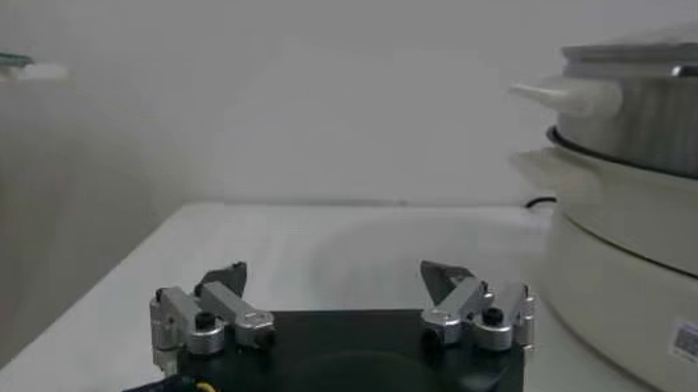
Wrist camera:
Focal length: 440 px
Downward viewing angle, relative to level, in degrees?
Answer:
19°
